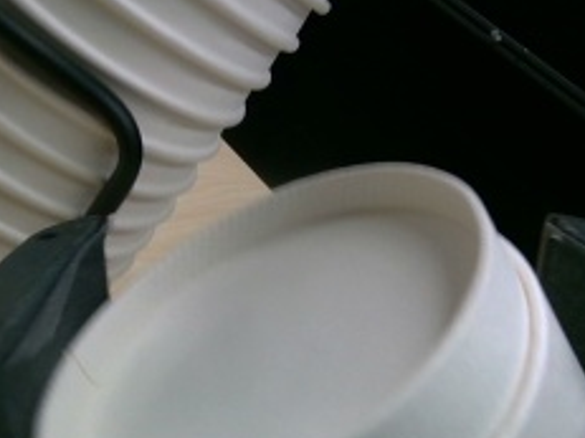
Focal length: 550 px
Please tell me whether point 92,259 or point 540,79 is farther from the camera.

Point 540,79.

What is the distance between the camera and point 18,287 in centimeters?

~7.2 centimetres.

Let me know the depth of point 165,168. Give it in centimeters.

~15.1 centimetres.

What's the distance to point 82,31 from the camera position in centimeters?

~11.8 centimetres.

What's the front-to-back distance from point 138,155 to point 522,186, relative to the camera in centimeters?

~74.8 centimetres.

